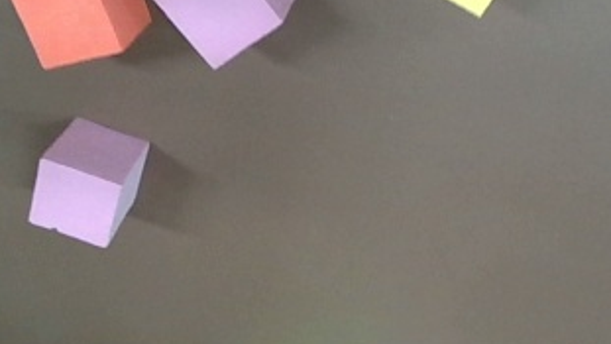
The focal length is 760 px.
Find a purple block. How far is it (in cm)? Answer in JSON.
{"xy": [91, 166], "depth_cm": 54.6}
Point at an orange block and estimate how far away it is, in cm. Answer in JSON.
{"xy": [77, 0], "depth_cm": 48.5}
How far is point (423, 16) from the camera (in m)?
0.537
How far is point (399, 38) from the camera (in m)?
0.545
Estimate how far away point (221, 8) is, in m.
0.481
